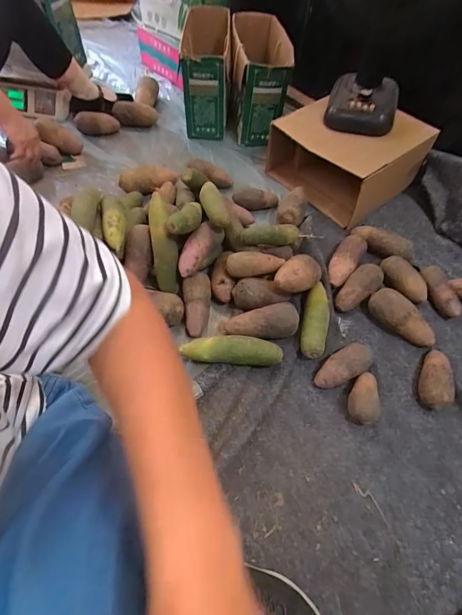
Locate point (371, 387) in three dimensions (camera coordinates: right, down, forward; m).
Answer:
(0.282, 0.161, 0.683)

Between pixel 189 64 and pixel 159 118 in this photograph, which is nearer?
pixel 189 64

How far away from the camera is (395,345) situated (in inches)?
31.31

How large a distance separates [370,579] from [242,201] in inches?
35.46

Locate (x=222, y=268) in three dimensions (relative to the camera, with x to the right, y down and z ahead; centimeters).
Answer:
(-2.0, -9.5, 82.8)

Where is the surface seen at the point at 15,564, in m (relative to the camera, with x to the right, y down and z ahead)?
(-0.137, 0.164, 0.216)

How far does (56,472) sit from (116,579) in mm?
98

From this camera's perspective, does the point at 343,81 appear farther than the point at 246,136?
No

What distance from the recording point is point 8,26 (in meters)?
1.09

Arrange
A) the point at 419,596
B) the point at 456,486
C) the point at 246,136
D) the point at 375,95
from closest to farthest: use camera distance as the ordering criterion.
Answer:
the point at 419,596 → the point at 456,486 → the point at 375,95 → the point at 246,136

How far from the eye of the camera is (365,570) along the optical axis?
0.55m

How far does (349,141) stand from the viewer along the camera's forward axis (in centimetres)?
98.8

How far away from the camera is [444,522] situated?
0.60 m

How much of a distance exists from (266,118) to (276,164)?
0.19 metres

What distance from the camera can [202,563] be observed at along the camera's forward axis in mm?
164

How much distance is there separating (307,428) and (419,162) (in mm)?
880

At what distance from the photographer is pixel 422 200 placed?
1.10m

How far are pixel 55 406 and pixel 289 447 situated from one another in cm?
45.6

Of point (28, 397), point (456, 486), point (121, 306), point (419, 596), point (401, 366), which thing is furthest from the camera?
point (401, 366)

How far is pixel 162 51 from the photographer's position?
1407 millimetres

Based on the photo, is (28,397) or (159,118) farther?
(159,118)

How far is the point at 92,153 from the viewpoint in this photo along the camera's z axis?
1175mm

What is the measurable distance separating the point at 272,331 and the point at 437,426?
39.1 centimetres
